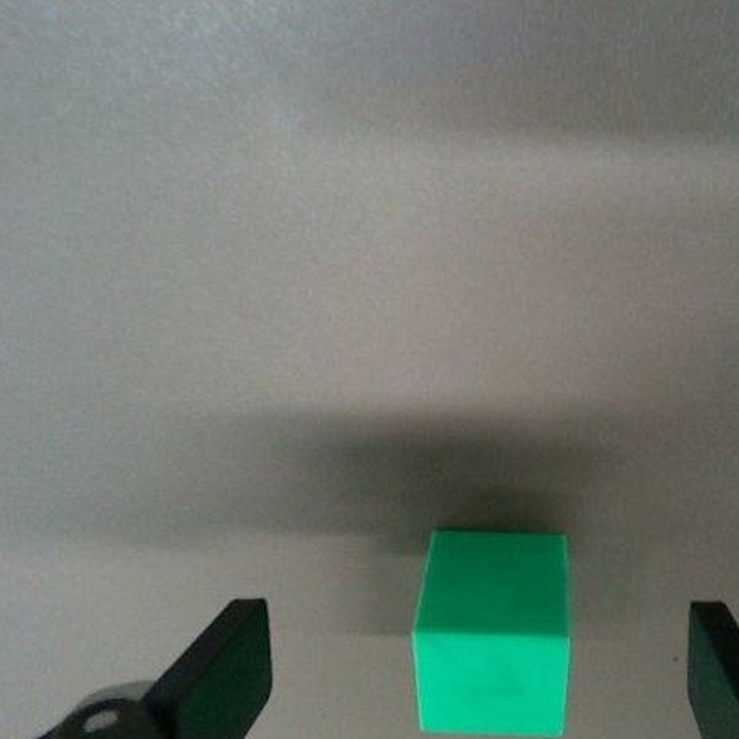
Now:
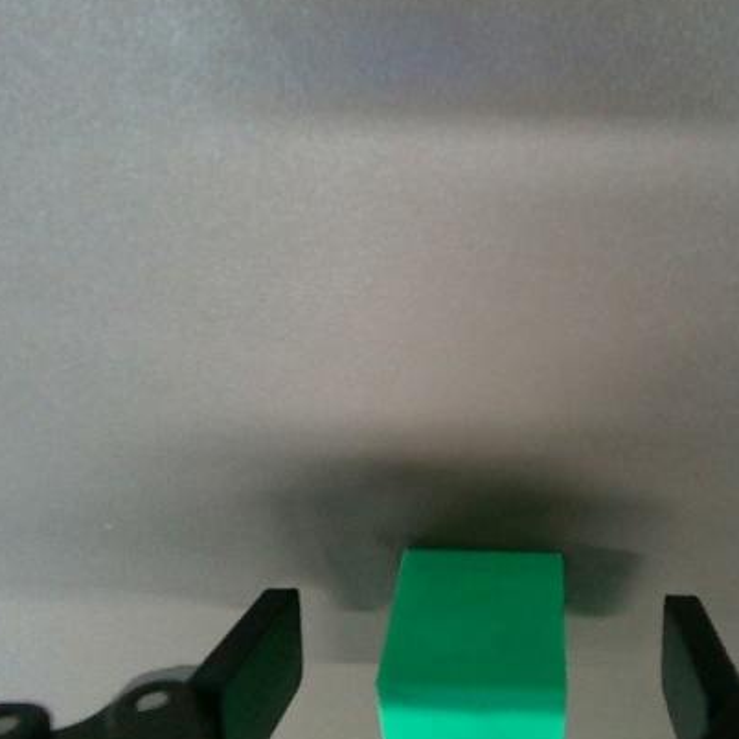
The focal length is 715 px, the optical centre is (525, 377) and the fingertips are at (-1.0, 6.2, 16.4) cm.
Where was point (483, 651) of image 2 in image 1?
[499, 603]
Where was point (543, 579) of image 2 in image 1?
[550, 555]
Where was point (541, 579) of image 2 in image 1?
[549, 555]
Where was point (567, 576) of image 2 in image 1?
[570, 544]
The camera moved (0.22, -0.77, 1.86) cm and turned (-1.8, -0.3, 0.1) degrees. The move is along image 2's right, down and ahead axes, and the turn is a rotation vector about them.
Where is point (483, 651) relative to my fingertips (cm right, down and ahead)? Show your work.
In image 1: (499, 603)
Lens distortion: small
Corrected for the turn = (499, 603) rotated by (1.8, 0.3, -0.1) degrees = (503, 579)
Shift in y = 579 - 651 = -72 px
Pixels from centre = 579 - 377 = 202 px
Depth = (focal length * move down - pixels from centre * move ahead) / shift = (715 * (-0.77) - 202 * 1.86) / (-72) = (-550.55 - 375.72) / (-72) = -926.27 / (-72) = 12.9 cm
Right of the camera = (x - centre x) * depth / focal length = (483 - 525) * 12.9 / 715 = -0.8 cm
Down from the camera = (y - centre y) * depth / focal length = (651 - 377) * 12.9 / 715 = 4.9 cm
Offset = (right, down, depth) - fingertips = (-0.8, 4.9, 12.9) - (-1.0, 6.2, 16.4) = (0.2, -1.3, -3.5) cm
If I closed now, would that point be between the fingertips? maybe
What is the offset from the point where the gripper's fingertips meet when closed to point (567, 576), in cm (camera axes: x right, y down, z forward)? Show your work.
In image 1: (570, 544)
Lens distortion: small
Corrected for the turn = (570, 544) rotated by (1.8, 0.3, -0.1) degrees = (574, 520)
Shift in y = 520 - 576 = -56 px
Pixels from centre = 520 - 377 = 143 px
Depth = (focal length * move down - pixels from centre * move ahead) / shift = (715 * (-0.77) - 143 * 1.86) / (-56) = (-550.55 - 265.98) / (-56) = -816.53 / (-56) = 14.6 cm
Right of the camera = (x - centre x) * depth / focal length = (567 - 525) * 14.6 / 715 = 0.9 cm
Down from the camera = (y - centre y) * depth / focal length = (576 - 377) * 14.6 / 715 = 4.1 cm
Offset = (right, down, depth) - fingertips = (0.9, 4.1, 14.6) - (-1.0, 6.2, 16.4) = (1.9, -2.1, -1.8) cm
If I closed now, would that point be between the fingertips? no
